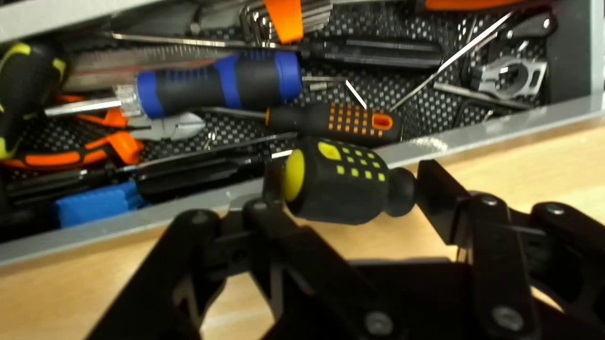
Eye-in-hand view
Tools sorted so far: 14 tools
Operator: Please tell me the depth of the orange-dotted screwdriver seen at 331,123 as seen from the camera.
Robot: 10.4 in
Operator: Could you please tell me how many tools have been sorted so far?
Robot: 14 tools
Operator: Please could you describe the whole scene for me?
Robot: A gray drawer with a dark, textured liner holds a jumble of screwdrivers, orange-handled tools and other metal items. In front of it is a light wood-colored surface. A black gripper reaches in from the bottom of the view, with a short black and yellow handle between its fingers.
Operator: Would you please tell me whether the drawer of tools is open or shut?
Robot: The drawer is open.
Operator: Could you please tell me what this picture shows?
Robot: A black robotic gripper holds a stubby black and yellow tool handle beside a gray drawer full of assorted hand tools.
